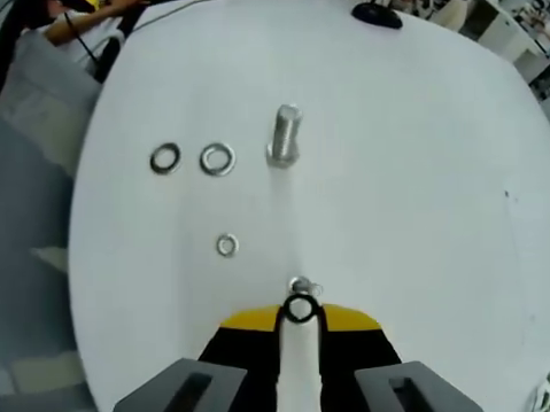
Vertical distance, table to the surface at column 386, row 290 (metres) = 0.000
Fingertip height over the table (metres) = 0.071
